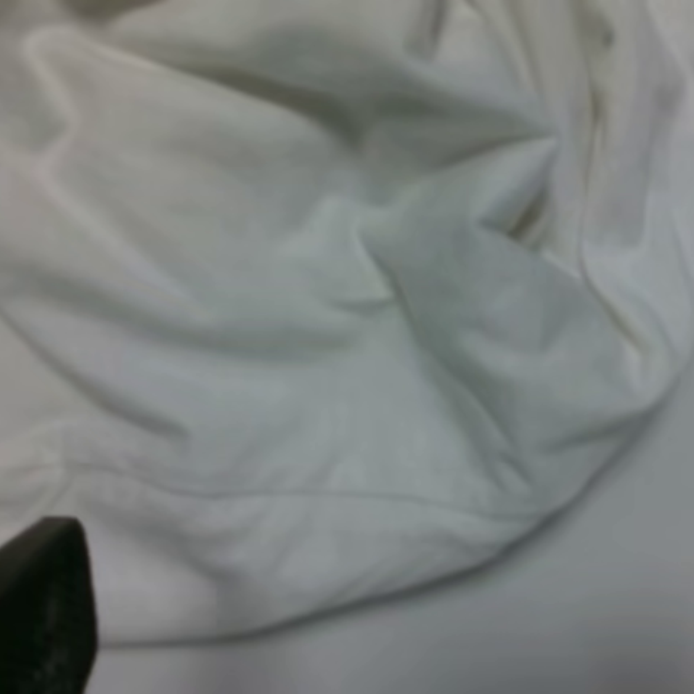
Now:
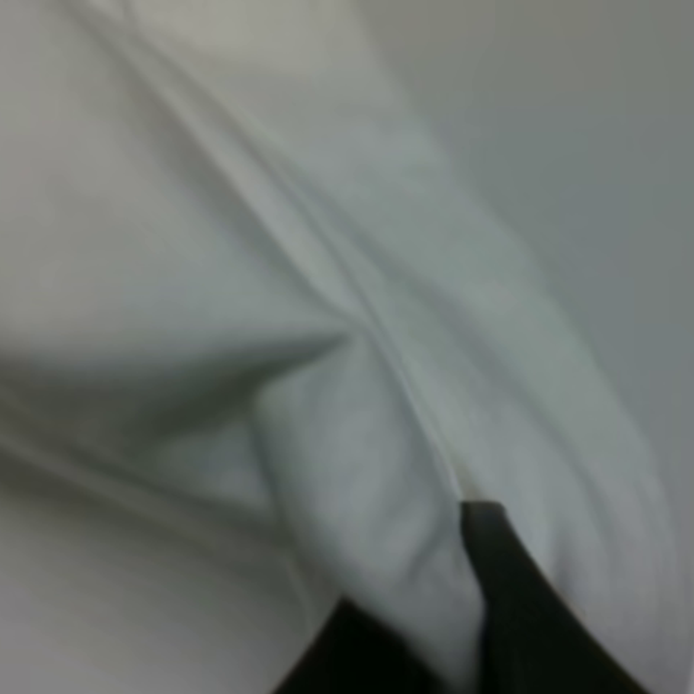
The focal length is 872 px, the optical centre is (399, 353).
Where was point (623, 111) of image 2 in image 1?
out of view
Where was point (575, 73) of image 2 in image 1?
out of view
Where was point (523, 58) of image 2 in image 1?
out of view
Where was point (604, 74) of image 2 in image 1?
out of view
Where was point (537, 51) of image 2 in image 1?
out of view
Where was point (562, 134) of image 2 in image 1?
out of view
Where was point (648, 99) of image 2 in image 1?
out of view
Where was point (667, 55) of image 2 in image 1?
out of view
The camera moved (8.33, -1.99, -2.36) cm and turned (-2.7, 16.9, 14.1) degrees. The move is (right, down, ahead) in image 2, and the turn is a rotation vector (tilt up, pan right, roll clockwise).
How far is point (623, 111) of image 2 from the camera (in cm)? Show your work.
In image 1: out of view, so can't triangulate
Depth ~ 32.5 cm
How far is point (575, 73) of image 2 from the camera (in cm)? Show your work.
In image 1: out of view, so can't triangulate
Depth ~ 31.3 cm
